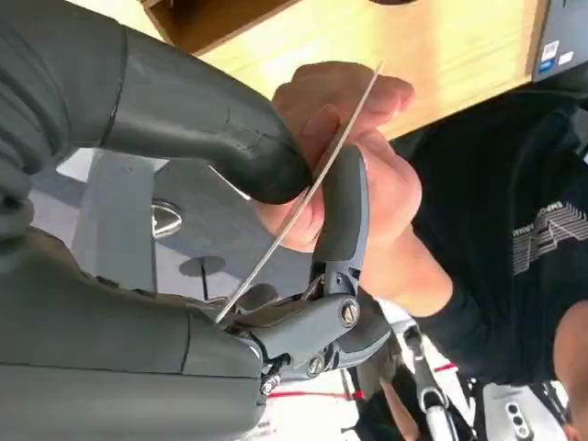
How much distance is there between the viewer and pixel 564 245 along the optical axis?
65.3 cm

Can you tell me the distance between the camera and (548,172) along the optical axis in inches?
27.91

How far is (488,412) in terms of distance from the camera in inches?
57.51

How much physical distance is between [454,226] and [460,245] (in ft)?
0.13

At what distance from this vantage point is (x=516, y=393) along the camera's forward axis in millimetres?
1431

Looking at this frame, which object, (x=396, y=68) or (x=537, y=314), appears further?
(x=537, y=314)

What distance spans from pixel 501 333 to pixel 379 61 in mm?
505

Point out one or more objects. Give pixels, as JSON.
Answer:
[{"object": "card", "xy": [320, 175]}]

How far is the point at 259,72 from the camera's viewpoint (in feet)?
1.34

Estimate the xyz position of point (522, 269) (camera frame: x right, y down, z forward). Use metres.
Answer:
(0.396, 0.085, 0.672)

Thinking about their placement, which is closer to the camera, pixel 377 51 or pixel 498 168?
pixel 377 51

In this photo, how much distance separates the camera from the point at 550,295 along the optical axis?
63.9 cm

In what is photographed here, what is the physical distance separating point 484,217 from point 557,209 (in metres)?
0.12

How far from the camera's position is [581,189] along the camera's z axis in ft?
2.22

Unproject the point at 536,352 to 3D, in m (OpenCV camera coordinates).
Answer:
(0.401, 0.219, 0.639)

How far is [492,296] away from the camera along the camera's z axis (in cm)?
67.9

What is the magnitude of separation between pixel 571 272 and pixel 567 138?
273 mm
